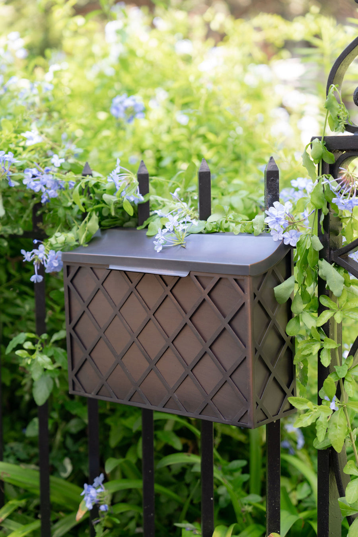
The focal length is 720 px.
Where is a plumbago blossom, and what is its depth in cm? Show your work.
Position in the image: (174, 225)
Edges: (158, 252), (184, 202)
Apparent size = sqrt((184 - 158)^2 + (252 - 202)^2) = 56 px
Actual size: about 10.0 cm
Depth = focal length * actual size / apparent size = 720 * 10.0 / 56 = 128.6 cm
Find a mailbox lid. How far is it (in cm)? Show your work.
Position in the image: (181, 257)
Edges: (64, 252), (284, 254)
Apparent size = sqrt((284 - 64)^2 + (254 - 252)^2) = 220 px
Actual size: about 38.1 cm
Depth = focal length * actual size / apparent size = 720 * 38.1 / 220 = 124.7 cm
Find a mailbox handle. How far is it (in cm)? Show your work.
Position in the image: (150, 270)
Edges: (109, 267), (188, 273)
Apparent size = sqrt((188 - 109)^2 + (273 - 267)^2) = 79 px
Actual size: about 13.7 cm
Depth = focal length * actual size / apparent size = 720 * 13.7 / 79 = 124.9 cm
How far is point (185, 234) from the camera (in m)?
1.30
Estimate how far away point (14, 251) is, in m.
1.85
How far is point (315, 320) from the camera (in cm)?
121.9
